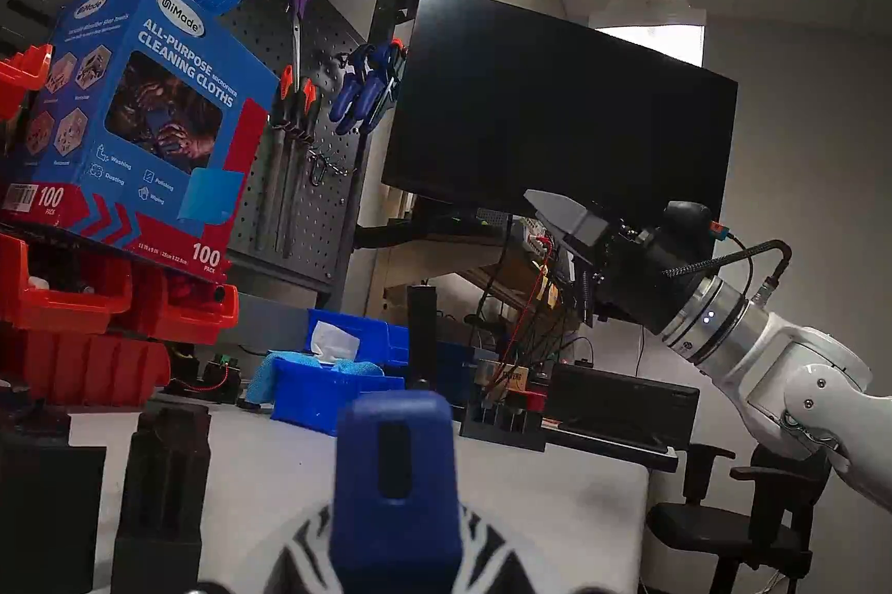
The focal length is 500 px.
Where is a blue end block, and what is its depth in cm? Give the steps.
Position in the image: (396, 549)
Endpoints: (329, 556), (461, 556)
Size in the image = 461 − 329 = 132 px
Real size ≈ 2.5 cm
Depth = focal length × real size ÷ size in the image = 500 × 2.5 ÷ 132 = 9.5 cm
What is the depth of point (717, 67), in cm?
230.6
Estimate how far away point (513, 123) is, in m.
0.806
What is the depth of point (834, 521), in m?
1.972
